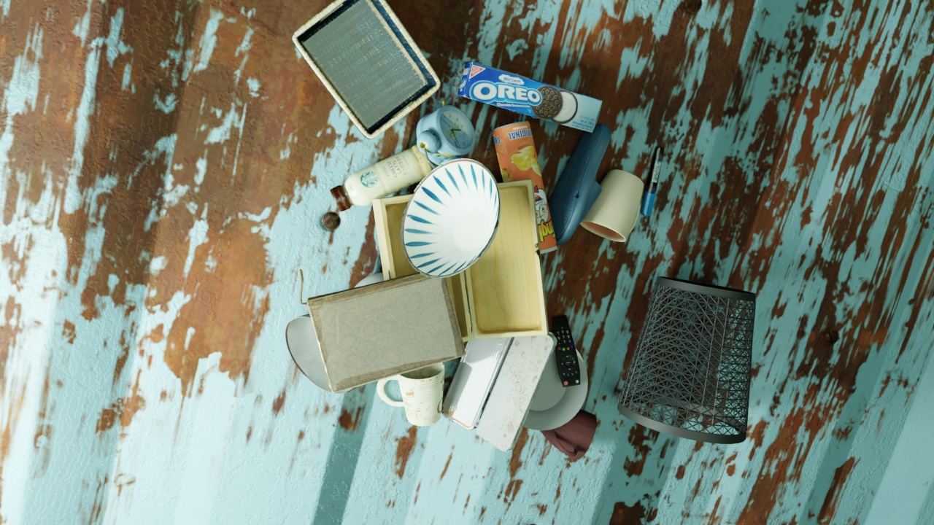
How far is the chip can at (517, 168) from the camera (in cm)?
108.8
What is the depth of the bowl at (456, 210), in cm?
96.7
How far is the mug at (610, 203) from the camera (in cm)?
114.3
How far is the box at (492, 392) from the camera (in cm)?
114.1
